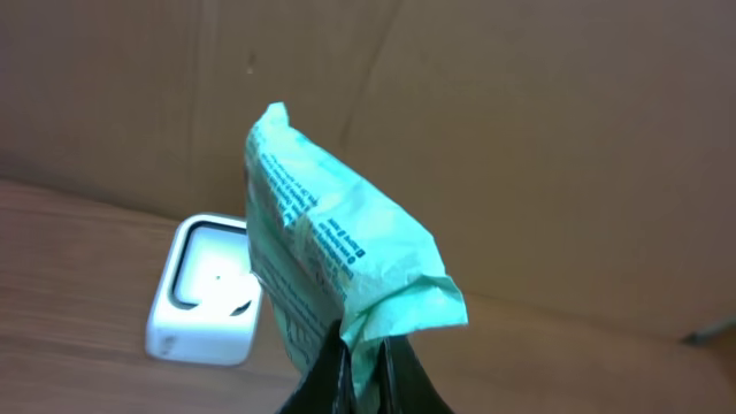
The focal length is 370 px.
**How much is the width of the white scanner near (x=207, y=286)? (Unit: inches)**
about 3.6 in

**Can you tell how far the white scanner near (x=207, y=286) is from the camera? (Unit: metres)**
about 0.343 m

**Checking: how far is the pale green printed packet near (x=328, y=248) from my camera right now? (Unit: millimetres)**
about 90 mm

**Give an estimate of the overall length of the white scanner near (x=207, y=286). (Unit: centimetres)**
about 14.6 cm

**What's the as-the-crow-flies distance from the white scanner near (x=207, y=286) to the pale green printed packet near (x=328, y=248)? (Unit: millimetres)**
about 295 mm

